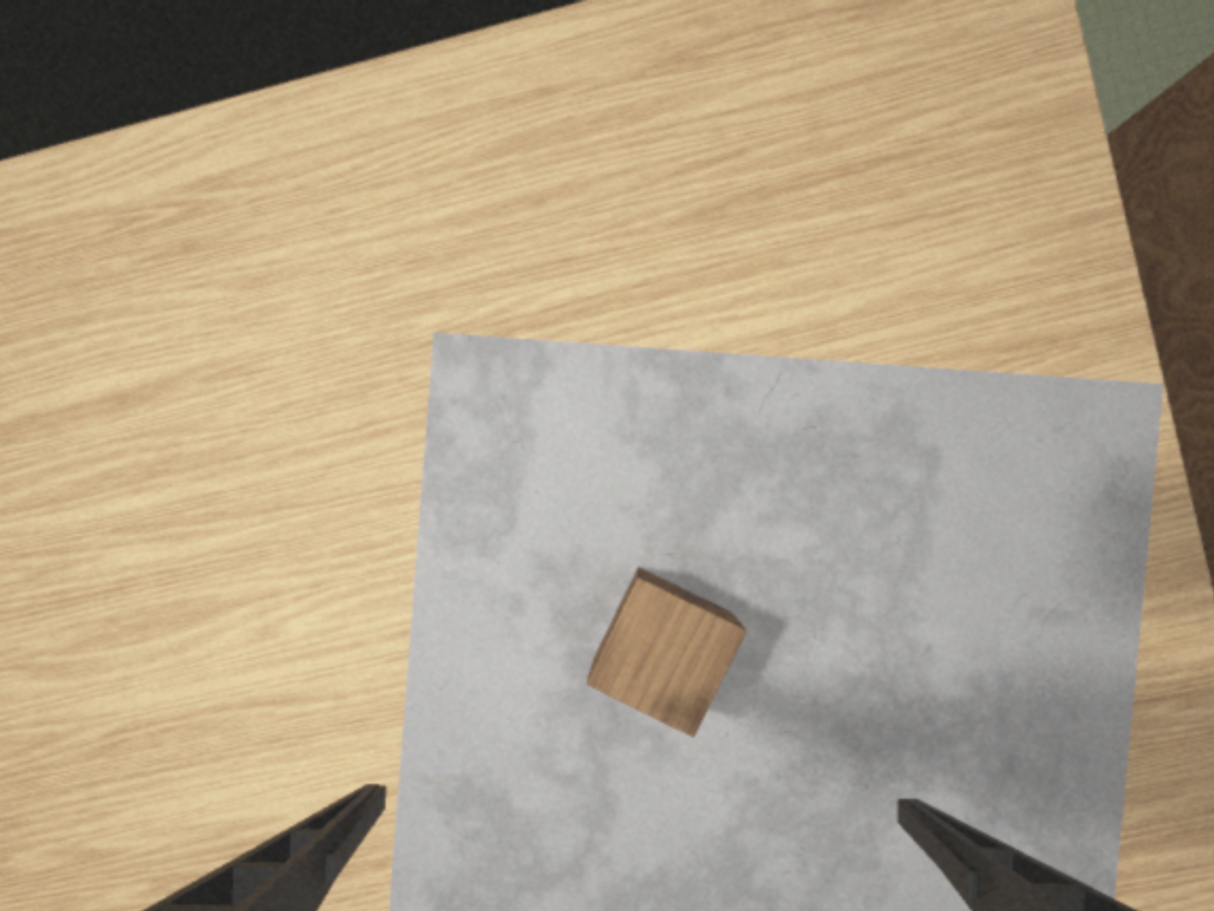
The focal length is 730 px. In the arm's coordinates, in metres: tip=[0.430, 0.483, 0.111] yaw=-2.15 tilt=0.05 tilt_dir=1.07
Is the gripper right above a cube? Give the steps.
Cube: at (666, 651)
Going straight down, the gripper lands at: (639, 668)
Offset right in the picture ≈ 0.009 m
Offset up in the picture ≈ 0.007 m
Picture right, in the arm's axes = (cos(yaw), sin(yaw)) = (cos(-2.15), sin(-2.15)) = (-0.547, -0.837)
Picture up, in the arm's axes = (-sin(yaw), cos(yaw)) = (0.837, -0.547)
Move = offset right × picture right + offset up × picture up = 0.009 × (-0.547, -0.837) + 0.007 × (0.837, -0.547) = (0.001, -0.011) m
New position = tip + move = (0.430, 0.483) + (0.001, -0.011) = (0.431, 0.472) m
Length of the move = √(0.001² + (-0.011)²) = 0.011 m
Lined up (within 0.02 m)? 0.011 < 0.02, so yes
